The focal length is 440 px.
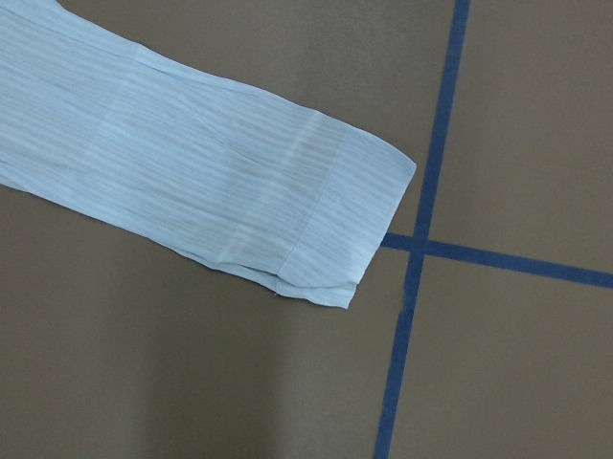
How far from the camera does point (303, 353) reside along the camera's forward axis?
0.268 m

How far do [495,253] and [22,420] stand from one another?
1.009 ft

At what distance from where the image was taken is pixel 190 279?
0.271m

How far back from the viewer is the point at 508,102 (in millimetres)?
277

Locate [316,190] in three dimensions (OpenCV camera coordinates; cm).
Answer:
(0.5, -2.3, 26.9)

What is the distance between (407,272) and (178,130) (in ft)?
0.545

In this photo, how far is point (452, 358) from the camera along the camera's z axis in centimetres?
26.6

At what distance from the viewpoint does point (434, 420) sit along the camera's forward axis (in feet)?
0.866

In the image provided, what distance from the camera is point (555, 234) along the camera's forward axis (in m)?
0.271

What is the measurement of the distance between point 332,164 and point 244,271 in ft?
0.276

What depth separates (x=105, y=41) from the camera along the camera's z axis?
0.281m

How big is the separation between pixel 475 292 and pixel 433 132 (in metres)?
0.102

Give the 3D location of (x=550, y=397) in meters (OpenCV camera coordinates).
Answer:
(0.145, 0.102, 0.265)

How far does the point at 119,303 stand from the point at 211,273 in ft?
0.196

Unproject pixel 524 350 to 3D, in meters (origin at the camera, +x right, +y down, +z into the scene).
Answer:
(0.130, 0.074, 0.266)

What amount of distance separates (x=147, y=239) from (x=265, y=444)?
0.472 ft

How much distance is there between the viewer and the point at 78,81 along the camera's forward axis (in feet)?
0.915

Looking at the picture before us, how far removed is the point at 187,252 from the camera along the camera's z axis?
0.270 metres
